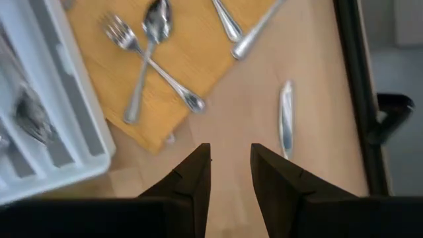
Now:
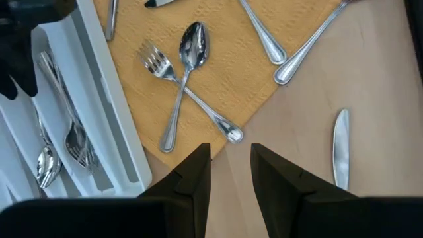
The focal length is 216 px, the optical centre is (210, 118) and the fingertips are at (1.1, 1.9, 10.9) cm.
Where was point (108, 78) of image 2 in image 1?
[70, 49]
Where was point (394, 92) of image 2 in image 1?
[325, 67]
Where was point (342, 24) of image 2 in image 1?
[286, 8]
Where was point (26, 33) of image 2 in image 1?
out of view
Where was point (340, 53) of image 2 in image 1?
[285, 34]
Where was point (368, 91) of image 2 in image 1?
[306, 66]
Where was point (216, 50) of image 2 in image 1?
[179, 25]
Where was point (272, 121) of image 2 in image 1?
[230, 93]
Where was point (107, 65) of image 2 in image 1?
[67, 35]
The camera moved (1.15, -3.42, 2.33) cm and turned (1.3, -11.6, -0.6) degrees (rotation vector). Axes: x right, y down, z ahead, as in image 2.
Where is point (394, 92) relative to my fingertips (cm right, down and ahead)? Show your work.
Match in image 1: (325, 67)
Lens distortion: small
Without the rotation = (325, 67) rotated by (-1.3, 11.6, 0.6) degrees = (389, 67)
Parallax in y = 67 - 92 = -25 px
Pixels from centre = 67 - 118 = -51 px
Depth = (focal length × move down - pixels from centre × move ahead) / parallax = (216 × (-3.42) - (-51) × 2.33) / (-25) = (-738.72 - (-118.83)) / (-25) = -619.89 / (-25) = 24.8 cm
Right of the camera ≈ 21.5 cm
Down from the camera ≈ -3.0 cm
Offset = (right, down, depth) - fingertips = (21.5, -3.0, 24.8) - (1.1, 1.9, 10.9) = (20.4, -4.9, 13.9) cm
Between the fingers? no
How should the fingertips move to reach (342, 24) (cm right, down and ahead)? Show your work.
Match in image 1: (286, 8)
Lens distortion: small
Without the rotation = (286, 8) rotated by (-1.3, 11.6, 0.6) degrees = (340, 5)
Parallax in y = 5 - 24 = -19 px
Pixels from centre = 5 - 118 = -113 px
Depth = (focal length × move down - pixels from centre × move ahead) / parallax = (216 × (-3.42) - (-113) × 2.33) / (-19) = (-738.72 - (-263.29)) / (-19) = -475.43 / (-19) = 25.0 cm
Right of the camera ≈ 15.5 cm
Down from the camera ≈ -11.1 cm
Offset = (right, down, depth) - fingertips = (15.5, -11.1, 25.0) - (1.1, 1.9, 10.9) = (14.4, -13.0, 14.1) cm
Between the fingers? no
